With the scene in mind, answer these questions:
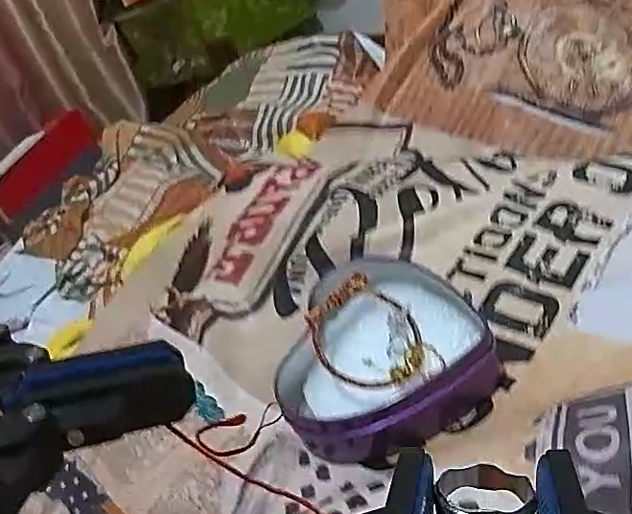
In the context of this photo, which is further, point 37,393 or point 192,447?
point 192,447

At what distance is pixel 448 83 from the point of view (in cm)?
54.7

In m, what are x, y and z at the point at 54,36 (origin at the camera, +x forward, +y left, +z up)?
(1.650, 0.857, 0.688)

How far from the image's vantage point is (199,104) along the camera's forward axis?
1.209 metres

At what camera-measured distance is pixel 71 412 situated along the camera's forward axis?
0.496 feet

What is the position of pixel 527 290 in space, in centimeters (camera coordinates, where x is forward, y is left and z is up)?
(29.3, -10.9, -1.6)

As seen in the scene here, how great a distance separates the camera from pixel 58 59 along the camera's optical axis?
5.522ft

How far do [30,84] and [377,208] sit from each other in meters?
1.698

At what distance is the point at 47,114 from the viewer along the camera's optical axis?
68.52 inches

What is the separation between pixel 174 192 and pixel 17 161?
1.712ft

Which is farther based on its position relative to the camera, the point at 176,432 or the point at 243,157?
the point at 243,157

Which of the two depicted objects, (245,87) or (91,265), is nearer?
(91,265)

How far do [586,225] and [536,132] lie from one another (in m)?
0.211

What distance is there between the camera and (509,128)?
19.82 inches

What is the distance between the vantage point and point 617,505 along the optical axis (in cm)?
16.6

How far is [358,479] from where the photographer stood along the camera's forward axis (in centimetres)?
25.1

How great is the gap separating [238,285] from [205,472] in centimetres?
12.6

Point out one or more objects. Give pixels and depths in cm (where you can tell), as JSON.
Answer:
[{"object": "purple heart-shaped tin", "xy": [398, 423], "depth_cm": 24.3}, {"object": "silver ring", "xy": [484, 506]}, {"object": "bracelet", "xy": [369, 351]}]
